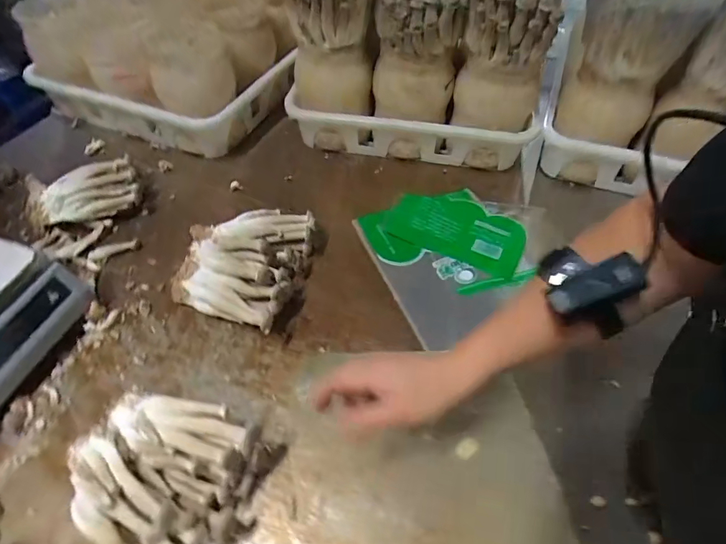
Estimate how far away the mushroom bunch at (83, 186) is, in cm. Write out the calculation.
Edges: (38, 204), (139, 182)
True size ≈ 16.0 cm
Size in pixels = √((139 - 38)² + (204 - 182)²) = 103 px
Focal length ≈ 440 px
Depth = focal length × true size / size in pixels = 440 × 16.0 / 103 = 68.3 cm
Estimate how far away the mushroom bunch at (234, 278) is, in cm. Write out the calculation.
Edges: (176, 272), (309, 272)
True size ≈ 18.5 cm
Size in pixels = 309 - 176 = 133 px
Depth = focal length × true size / size in pixels = 440 × 18.5 / 133 = 61.2 cm
